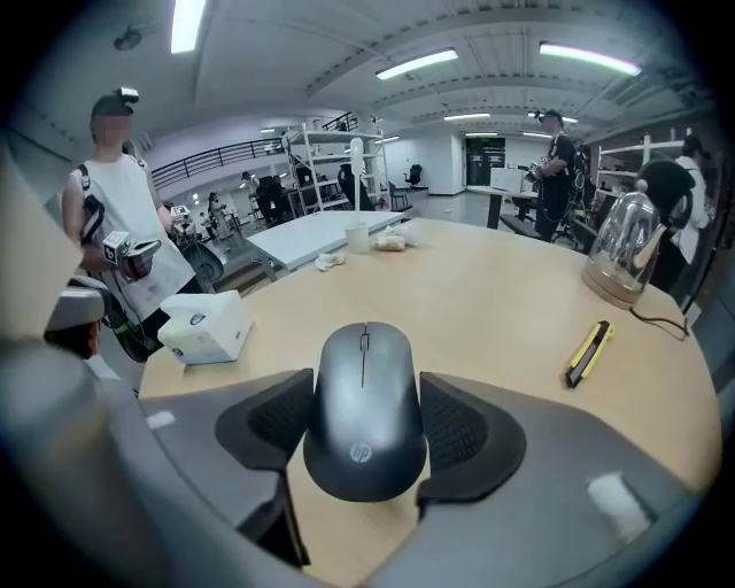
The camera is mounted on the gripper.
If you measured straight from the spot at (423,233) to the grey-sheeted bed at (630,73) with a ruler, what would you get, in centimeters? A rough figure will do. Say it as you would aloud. Not in frame.
From the camera's point of view, is the spot at (353,151) or the spot at (434,275) farther away? The spot at (434,275).
Do you see a dark grey computer mouse anywhere? Answer yes or no. Yes.
Depth of the spot at (425,312) from the viewer, in centimeters? A rough figure will do. Say it as you would aloud. Twenty-five centimetres.
